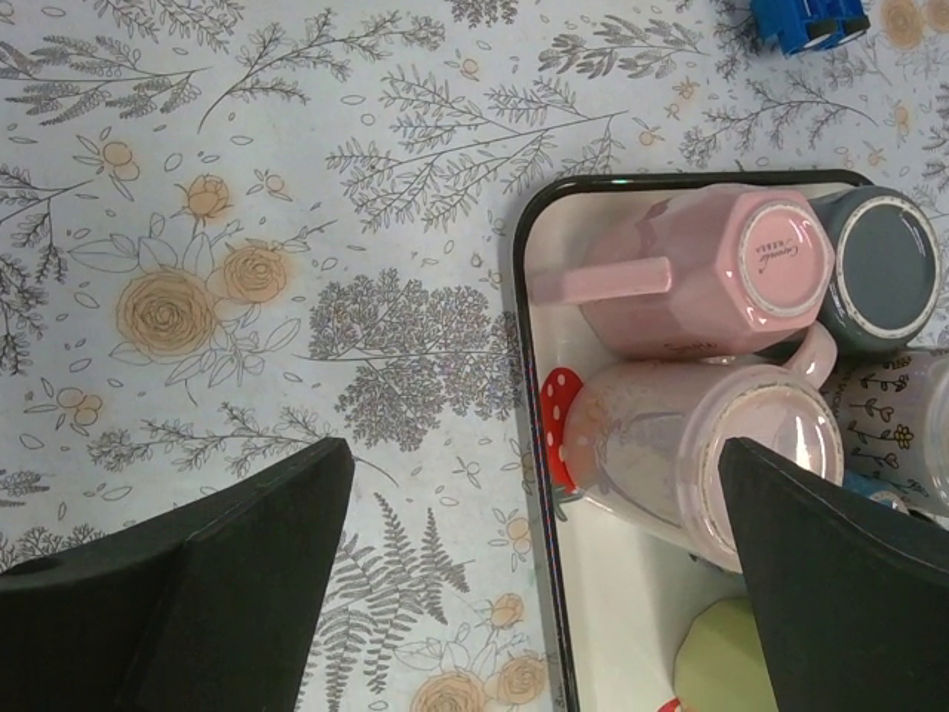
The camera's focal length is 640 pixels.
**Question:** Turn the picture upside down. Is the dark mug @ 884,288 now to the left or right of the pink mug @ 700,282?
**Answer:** Left.

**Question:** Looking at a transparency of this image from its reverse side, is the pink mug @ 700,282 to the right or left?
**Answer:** Left.

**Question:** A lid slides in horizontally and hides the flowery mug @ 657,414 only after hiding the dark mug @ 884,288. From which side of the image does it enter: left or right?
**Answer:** Right.

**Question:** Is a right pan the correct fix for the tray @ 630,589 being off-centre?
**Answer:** Yes.

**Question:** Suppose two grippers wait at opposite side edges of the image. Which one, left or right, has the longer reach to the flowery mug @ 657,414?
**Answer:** Left.

